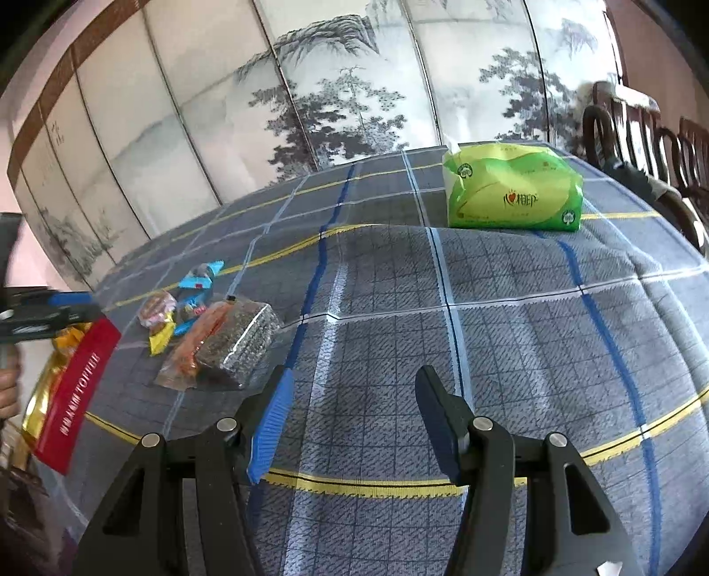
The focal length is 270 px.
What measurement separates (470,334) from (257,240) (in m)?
0.294

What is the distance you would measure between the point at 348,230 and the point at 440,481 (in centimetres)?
21.8

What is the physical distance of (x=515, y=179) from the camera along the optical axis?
186 mm

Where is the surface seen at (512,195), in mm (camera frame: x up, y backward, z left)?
(89, -188, -133)

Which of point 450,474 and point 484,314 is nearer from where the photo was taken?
point 450,474

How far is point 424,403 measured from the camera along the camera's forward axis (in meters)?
0.095

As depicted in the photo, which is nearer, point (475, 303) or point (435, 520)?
point (435, 520)

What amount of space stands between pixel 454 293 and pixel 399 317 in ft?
0.135

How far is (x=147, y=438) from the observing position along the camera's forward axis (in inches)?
2.27

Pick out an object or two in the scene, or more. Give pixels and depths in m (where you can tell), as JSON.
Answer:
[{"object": "clear-film dark speckled bar", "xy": [242, 339]}, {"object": "green tissue pack", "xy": [510, 193], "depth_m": 0.188}]

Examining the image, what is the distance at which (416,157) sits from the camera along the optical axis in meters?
0.445

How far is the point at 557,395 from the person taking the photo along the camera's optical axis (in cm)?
10.3

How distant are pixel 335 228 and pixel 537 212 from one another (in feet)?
0.630

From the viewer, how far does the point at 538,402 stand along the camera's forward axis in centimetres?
10.5

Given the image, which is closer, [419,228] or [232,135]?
[419,228]

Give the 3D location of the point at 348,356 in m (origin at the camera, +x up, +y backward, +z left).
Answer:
(-0.033, -0.162, 0.002)

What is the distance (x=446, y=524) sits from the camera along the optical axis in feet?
0.266

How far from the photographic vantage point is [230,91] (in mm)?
723
